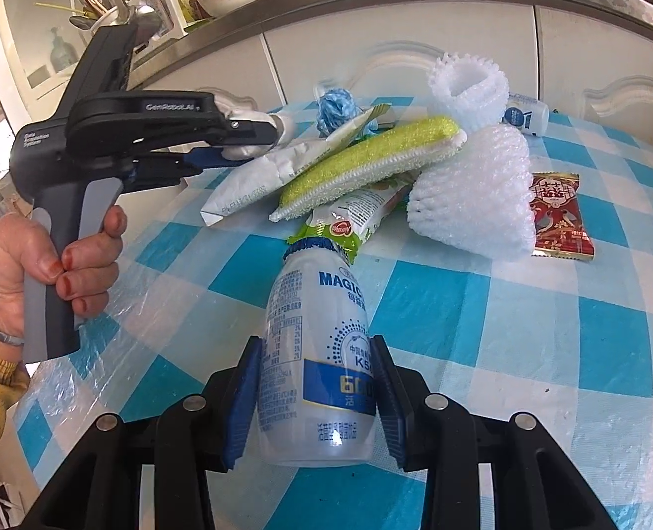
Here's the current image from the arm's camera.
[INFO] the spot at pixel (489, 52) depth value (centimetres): 29
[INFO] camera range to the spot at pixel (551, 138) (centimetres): 25
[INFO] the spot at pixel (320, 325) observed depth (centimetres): 10
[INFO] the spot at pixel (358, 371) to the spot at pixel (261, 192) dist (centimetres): 13
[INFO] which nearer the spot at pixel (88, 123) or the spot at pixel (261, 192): spot at pixel (88, 123)
